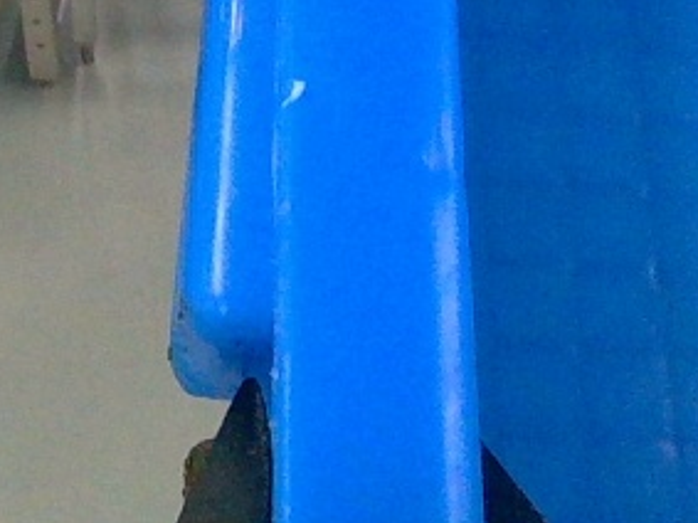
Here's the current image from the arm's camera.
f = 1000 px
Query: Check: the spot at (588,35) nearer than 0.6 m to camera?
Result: Yes
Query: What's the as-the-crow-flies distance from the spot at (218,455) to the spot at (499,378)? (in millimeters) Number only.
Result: 171
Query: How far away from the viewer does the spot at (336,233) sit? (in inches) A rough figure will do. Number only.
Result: 3
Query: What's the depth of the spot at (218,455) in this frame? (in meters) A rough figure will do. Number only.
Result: 0.08
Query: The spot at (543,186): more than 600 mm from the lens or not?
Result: No
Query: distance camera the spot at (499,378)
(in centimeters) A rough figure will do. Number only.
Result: 25
